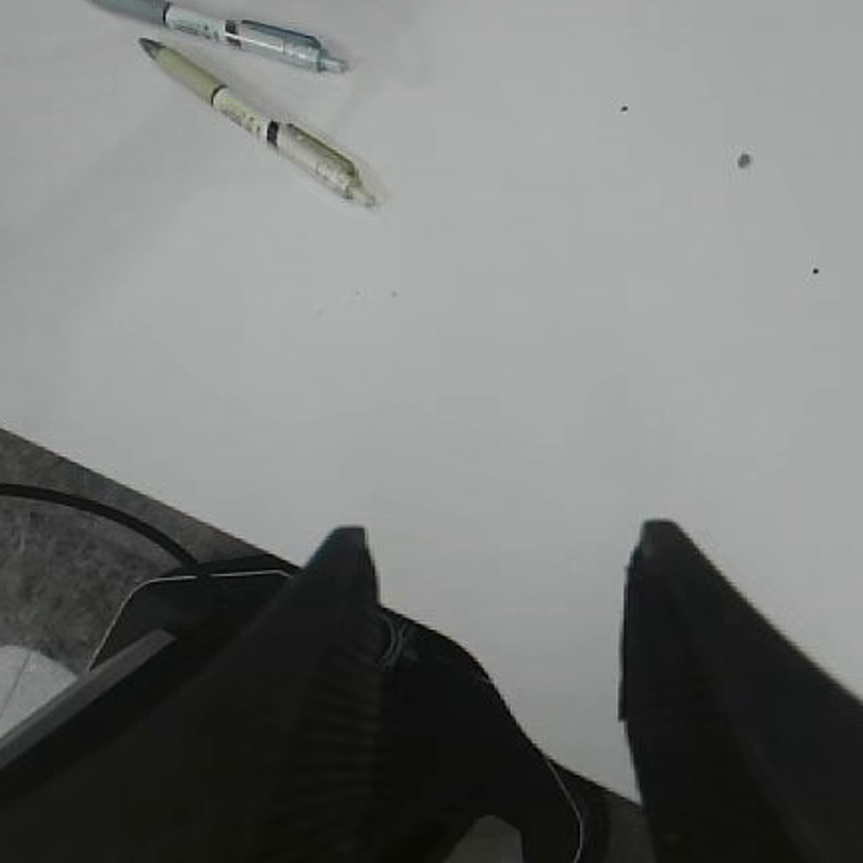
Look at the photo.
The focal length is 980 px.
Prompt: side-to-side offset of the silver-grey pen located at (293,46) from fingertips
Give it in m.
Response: About 0.088 m left, I think.

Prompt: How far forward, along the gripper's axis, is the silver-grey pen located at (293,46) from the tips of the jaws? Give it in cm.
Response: Something like 38.6 cm.

